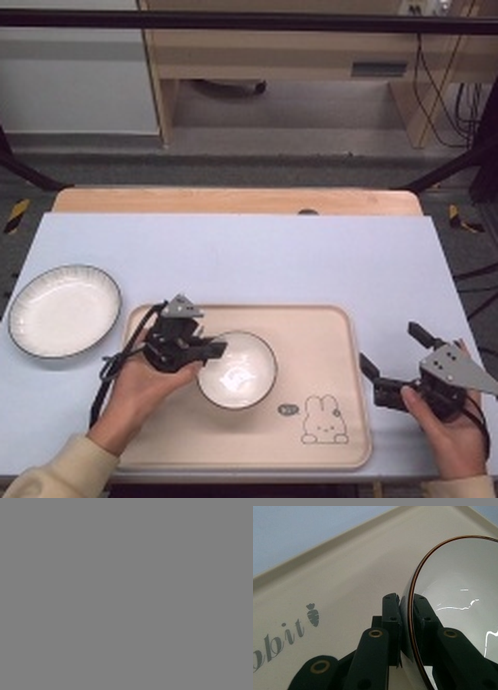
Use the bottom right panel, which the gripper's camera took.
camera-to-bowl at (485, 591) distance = 0.110 m
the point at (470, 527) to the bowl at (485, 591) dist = 0.160 m
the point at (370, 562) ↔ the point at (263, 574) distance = 0.090 m
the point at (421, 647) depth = 0.070 m
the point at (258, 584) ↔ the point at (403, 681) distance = 0.132 m
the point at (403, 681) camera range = 0.121 m
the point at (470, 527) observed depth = 0.225 m
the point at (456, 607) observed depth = 0.124 m
